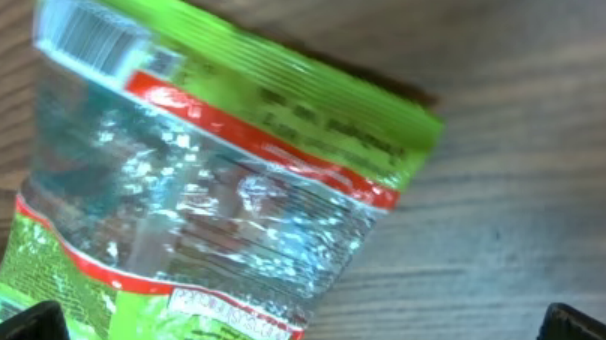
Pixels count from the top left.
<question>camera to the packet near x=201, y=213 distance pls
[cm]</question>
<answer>16.7</answer>
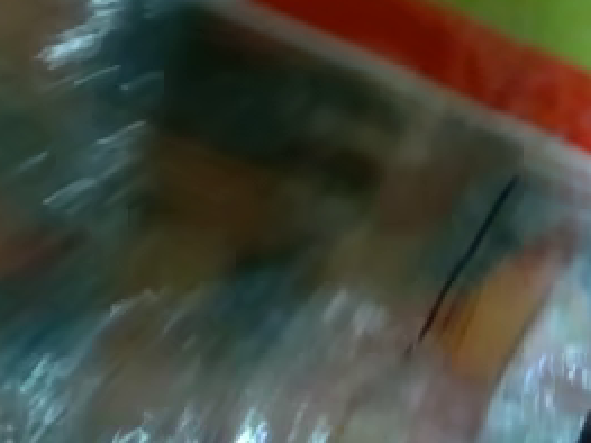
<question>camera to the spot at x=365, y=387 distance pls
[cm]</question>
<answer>11.9</answer>
